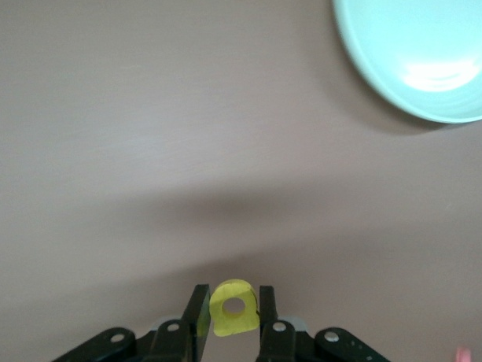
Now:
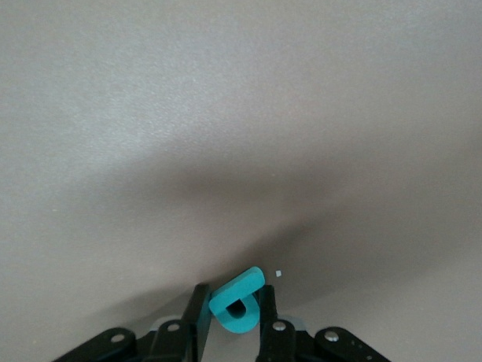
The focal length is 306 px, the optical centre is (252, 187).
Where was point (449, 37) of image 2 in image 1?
[383, 286]
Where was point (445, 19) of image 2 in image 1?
[383, 276]
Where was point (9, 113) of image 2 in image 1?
[127, 285]
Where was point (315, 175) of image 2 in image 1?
hidden
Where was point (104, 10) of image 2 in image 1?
[196, 240]
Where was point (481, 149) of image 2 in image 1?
[391, 353]
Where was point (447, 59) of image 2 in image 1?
[380, 298]
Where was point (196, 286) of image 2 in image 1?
on the gripper
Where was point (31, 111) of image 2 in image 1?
[139, 285]
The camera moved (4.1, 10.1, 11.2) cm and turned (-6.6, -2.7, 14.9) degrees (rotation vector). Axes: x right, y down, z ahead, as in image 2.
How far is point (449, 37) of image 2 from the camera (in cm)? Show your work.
Same point in image 1: (383, 286)
Lens distortion: small
With the camera's turn undone = (383, 286) rotated by (6.6, 2.7, -14.9) degrees = (414, 212)
Disparity in y = 212 − 37 = 175 px
Pixels from centre = 212 − 187 = 25 px
Depth = (focal length × move down − pixels from centre × move ahead) / disparity = (306 × 10.1 − 25 × 11.2) / 175 = (3090.6 − 280) / 175 = 2810.6 / 175 = 16.1 cm
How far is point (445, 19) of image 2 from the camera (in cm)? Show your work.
Same point in image 1: (383, 276)
Lens distortion: small
With the camera's turn undone = (383, 276) rotated by (6.6, 2.7, -14.9) degrees = (412, 203)
Disparity in y = 203 − 19 = 184 px
Pixels from centre = 203 − 187 = 16 px
Depth = (focal length × move down − pixels from centre × move ahead) / disparity = (306 × 10.1 − 16 × 11.2) / 184 = (3090.6 − 179.2) / 184 = 2911.4 / 184 = 15.8 cm
